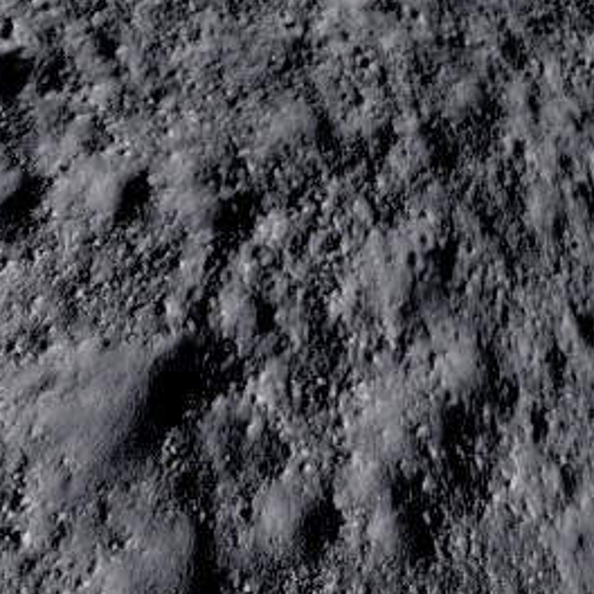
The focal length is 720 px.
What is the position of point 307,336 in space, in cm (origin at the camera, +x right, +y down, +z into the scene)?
(16, 40, 835)

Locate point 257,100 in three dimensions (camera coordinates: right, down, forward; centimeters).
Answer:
(-52, -279, 1004)

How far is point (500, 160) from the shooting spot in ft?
38.2

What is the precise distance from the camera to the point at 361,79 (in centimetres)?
1130

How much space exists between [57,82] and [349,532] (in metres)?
6.05

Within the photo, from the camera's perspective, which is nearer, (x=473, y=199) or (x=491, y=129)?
(x=473, y=199)

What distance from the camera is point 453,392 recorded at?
870 cm

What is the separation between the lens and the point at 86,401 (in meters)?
7.15

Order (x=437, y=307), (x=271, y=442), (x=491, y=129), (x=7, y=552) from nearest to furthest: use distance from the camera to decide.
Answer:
(x=7, y=552), (x=271, y=442), (x=437, y=307), (x=491, y=129)

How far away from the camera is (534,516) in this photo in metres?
8.19

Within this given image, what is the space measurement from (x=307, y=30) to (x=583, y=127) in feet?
19.9

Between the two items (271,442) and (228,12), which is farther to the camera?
(228,12)

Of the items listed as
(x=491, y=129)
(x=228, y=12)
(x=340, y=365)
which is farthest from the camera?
(x=491, y=129)

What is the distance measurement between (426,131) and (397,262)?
117 inches

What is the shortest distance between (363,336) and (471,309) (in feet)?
5.91

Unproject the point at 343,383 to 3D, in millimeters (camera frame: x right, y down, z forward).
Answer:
(561, 912, 8214)

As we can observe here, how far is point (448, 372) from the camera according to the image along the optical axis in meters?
8.83

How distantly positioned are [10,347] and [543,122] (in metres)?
9.94

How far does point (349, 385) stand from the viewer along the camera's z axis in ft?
27.0

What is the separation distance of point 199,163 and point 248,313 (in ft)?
6.93

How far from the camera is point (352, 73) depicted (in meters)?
11.3

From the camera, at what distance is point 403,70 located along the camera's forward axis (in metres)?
12.0

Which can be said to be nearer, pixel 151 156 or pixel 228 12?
pixel 151 156
